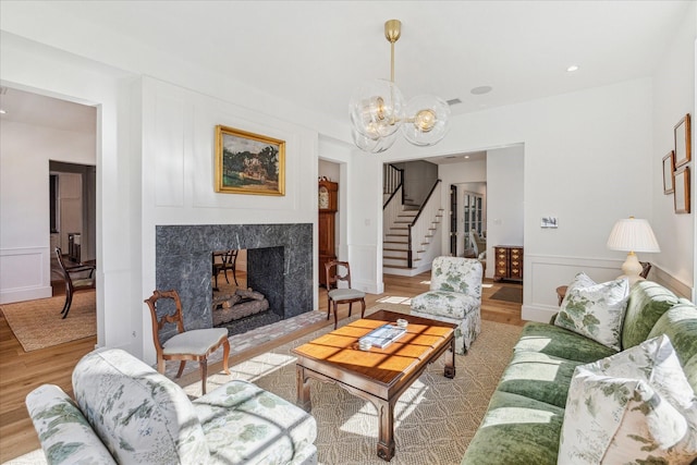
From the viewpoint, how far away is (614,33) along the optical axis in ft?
9.29

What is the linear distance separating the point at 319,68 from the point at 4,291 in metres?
6.07

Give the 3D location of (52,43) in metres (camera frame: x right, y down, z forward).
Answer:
(-2.33, -1.49, 2.54)

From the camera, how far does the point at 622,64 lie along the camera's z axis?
342 cm

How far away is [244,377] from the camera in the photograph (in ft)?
9.35

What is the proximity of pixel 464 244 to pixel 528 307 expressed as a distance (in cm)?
588

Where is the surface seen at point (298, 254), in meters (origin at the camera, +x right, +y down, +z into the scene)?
(-0.72, 0.32, 4.67)

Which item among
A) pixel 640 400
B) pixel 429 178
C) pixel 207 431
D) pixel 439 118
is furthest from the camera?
pixel 429 178

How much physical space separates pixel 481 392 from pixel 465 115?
3984 mm

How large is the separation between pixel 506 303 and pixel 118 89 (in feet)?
19.5

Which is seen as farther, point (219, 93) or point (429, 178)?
point (429, 178)

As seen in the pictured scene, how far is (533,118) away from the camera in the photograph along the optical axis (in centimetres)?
445

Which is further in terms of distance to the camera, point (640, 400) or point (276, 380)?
point (276, 380)

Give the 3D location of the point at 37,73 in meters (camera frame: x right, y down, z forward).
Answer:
(-2.62, -1.34, 2.72)

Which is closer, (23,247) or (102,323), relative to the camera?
(102,323)

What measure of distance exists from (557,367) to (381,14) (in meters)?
2.82

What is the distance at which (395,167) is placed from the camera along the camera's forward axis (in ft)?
32.0

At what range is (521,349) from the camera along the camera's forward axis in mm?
2352

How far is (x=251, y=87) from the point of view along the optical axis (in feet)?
13.0

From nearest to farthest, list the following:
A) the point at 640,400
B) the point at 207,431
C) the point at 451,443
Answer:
the point at 640,400 → the point at 207,431 → the point at 451,443

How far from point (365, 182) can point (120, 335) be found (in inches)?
173

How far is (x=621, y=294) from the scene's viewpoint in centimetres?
242

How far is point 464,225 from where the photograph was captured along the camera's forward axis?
1020cm
